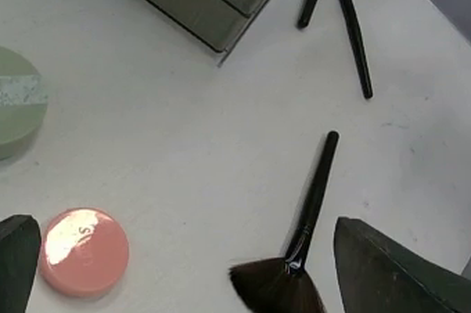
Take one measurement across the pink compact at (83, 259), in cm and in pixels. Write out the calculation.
True size ≈ 5.6 cm
Edge pixels: (83, 208), (83, 297)
Size in the image = 297 - 208 = 89 px
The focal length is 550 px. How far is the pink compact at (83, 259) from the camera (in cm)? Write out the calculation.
Distance from the camera = focal length × true size / size in the image = 550 × 5.6 / 89 = 34.6 cm
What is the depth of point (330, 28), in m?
0.570
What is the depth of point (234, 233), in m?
0.406
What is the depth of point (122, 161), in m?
0.395
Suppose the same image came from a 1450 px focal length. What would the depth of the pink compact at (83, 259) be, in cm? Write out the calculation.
Distance from the camera = focal length × true size / size in the image = 1450 × 5.6 / 89 = 91.2 cm
